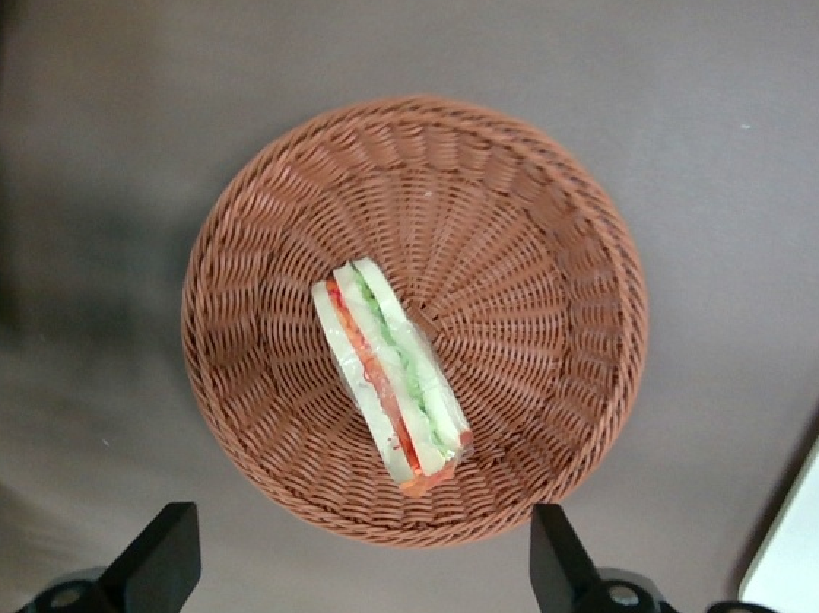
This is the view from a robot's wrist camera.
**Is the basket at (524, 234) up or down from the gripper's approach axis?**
It's up.

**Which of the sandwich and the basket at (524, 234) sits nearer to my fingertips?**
Pretty sure it's the sandwich.

